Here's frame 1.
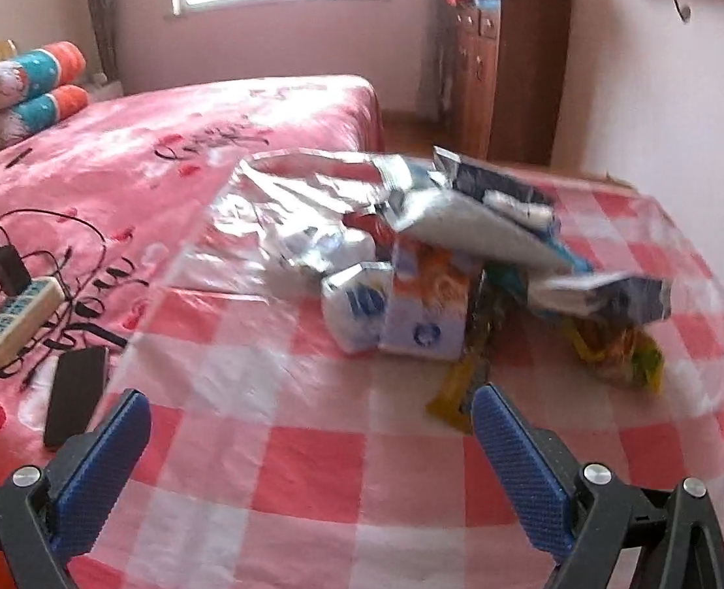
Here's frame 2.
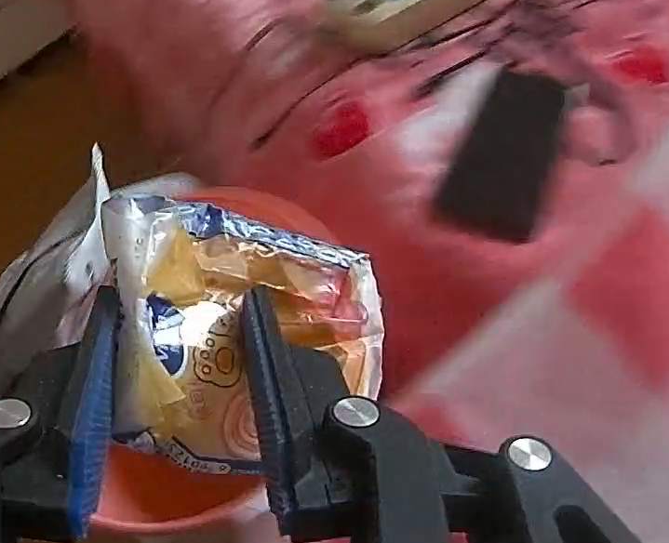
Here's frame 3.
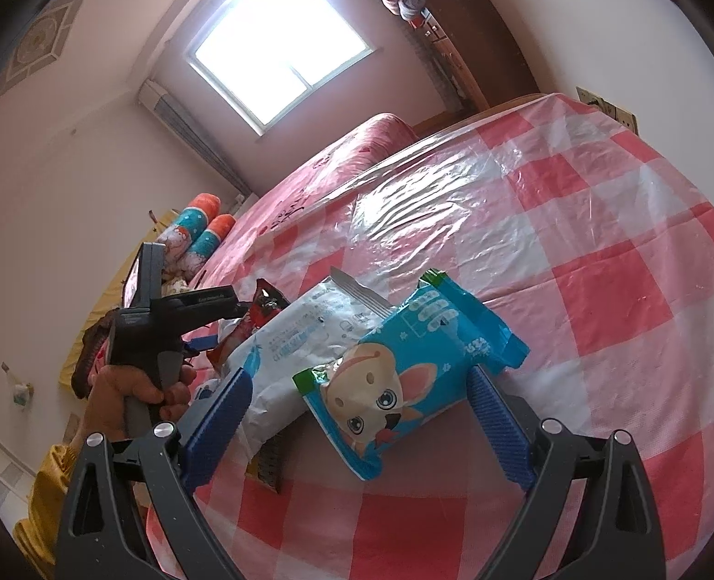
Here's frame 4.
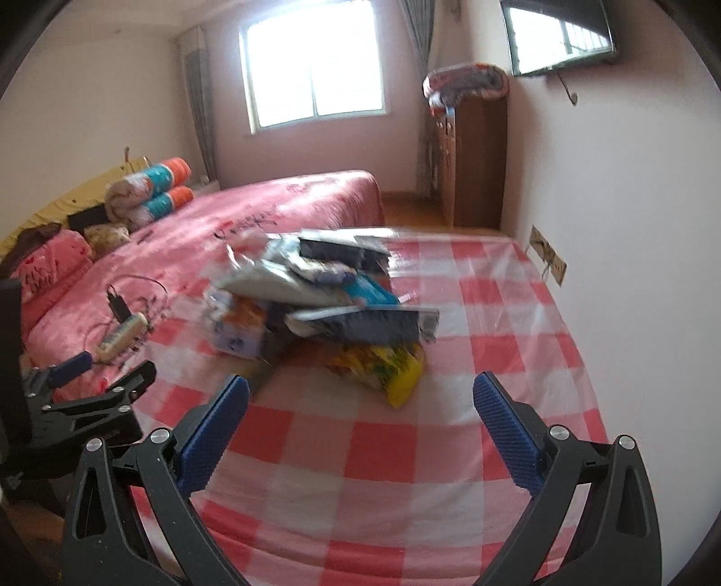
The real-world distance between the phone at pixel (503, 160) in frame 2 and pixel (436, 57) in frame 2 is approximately twelve centimetres.
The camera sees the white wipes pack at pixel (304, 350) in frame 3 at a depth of eighteen centimetres.
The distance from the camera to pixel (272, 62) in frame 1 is two hundred twenty-eight centimetres.
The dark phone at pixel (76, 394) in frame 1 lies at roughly thirty-two centimetres from the camera.
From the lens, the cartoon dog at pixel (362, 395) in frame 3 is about twelve centimetres away.
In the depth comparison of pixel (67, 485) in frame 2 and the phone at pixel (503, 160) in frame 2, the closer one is pixel (67, 485) in frame 2.
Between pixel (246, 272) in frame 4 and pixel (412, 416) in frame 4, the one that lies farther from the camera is pixel (246, 272) in frame 4.
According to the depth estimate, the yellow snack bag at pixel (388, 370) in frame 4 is twenty-four centimetres from the camera.
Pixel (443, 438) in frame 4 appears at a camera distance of twenty-one centimetres.
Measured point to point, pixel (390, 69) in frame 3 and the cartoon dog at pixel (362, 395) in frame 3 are two hundred fifty-five centimetres apart.
